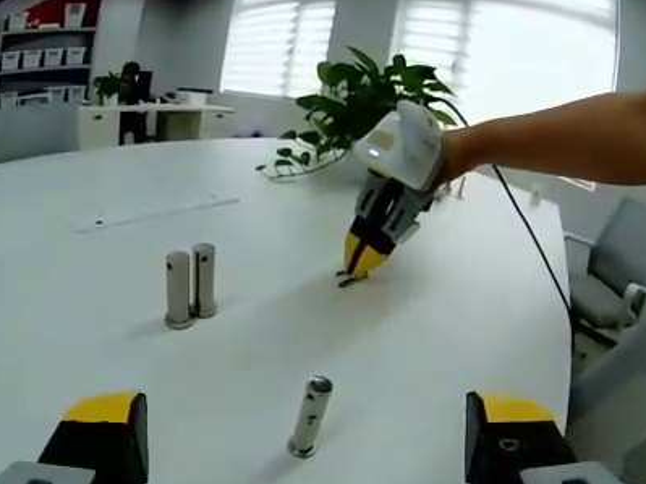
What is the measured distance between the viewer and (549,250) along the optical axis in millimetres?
699

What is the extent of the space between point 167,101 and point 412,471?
145.29 inches

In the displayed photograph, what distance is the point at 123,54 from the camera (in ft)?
12.211

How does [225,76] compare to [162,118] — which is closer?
[162,118]

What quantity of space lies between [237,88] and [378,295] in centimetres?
392.5

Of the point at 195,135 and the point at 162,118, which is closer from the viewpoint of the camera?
the point at 195,135

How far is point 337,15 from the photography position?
2.564 metres

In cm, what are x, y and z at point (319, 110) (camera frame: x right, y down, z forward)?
(-0.5, -30.8, 76.1)

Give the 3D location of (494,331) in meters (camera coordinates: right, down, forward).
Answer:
(0.197, 0.100, 0.345)

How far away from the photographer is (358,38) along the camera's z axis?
2497mm

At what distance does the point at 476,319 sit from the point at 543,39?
2312mm

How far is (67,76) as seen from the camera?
320.3 cm

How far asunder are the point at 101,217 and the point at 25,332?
0.854 feet

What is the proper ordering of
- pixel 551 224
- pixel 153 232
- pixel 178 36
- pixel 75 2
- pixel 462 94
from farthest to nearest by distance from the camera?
pixel 178 36 → pixel 75 2 → pixel 462 94 → pixel 551 224 → pixel 153 232

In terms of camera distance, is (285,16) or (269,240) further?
(285,16)

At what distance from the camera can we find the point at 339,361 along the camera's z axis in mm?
269

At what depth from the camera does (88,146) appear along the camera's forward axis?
82.94 inches

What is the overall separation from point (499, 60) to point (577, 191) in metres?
1.008

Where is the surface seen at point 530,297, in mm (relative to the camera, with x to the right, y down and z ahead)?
(314, 81, 443)

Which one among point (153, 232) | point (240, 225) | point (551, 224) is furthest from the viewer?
point (551, 224)

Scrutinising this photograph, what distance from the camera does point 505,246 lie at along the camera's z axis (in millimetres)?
638

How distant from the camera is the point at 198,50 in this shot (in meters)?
3.930

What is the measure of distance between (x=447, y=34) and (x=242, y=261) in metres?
2.491
